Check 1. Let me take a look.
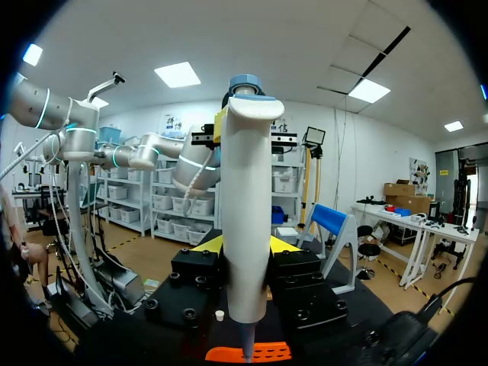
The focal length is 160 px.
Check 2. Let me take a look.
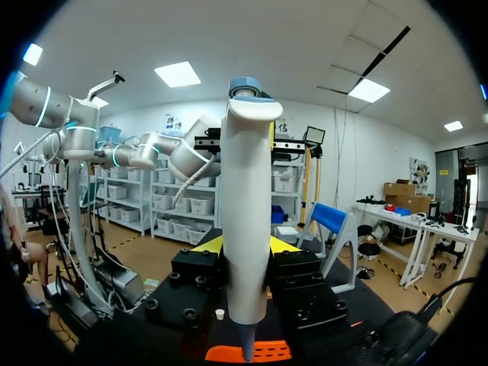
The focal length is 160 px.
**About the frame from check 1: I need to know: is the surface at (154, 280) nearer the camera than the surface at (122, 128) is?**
yes

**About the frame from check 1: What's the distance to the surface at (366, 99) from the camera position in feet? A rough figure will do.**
The depth is 7 ft.

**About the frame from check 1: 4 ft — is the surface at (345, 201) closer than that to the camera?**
no

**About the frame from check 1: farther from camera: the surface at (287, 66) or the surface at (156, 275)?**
The surface at (287, 66).

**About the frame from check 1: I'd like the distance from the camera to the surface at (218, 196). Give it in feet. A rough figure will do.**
Approximately 7 ft.

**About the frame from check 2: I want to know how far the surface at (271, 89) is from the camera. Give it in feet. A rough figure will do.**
The surface at (271, 89) sits about 8 ft away.

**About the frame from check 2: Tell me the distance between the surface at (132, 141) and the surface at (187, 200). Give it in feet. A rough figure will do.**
Around 5 ft.

